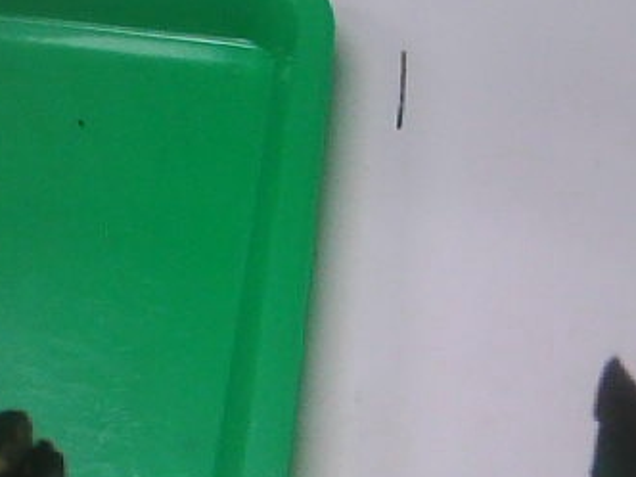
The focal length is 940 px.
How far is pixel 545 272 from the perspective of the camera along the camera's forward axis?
0.34 metres

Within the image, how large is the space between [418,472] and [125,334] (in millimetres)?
109

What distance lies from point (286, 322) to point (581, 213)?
129 mm

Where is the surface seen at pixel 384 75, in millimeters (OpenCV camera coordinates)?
(27, -66, 381)

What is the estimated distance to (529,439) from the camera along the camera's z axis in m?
0.32

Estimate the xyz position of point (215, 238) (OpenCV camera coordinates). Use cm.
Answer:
(-3.7, 0.0, 34.3)

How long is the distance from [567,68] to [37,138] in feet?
0.70

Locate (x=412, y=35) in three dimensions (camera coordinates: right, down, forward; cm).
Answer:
(4.0, -8.5, 39.2)

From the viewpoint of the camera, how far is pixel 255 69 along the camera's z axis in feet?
1.24

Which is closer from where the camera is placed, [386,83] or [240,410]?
[240,410]

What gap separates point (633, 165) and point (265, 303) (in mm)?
162

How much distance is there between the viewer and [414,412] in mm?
318

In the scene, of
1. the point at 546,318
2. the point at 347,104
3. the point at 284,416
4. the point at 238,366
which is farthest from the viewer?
the point at 347,104

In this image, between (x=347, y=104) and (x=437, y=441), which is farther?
(x=347, y=104)

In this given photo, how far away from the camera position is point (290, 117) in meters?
0.34

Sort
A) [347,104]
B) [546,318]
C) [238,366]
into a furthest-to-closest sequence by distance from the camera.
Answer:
[347,104] > [546,318] > [238,366]

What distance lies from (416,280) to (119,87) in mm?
140

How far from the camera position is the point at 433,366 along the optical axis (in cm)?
32.6

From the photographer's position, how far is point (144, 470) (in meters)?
0.30

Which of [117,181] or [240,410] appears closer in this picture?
[240,410]

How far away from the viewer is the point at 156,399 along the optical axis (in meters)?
0.31

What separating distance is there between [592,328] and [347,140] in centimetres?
11.4

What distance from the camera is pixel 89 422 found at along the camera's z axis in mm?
310
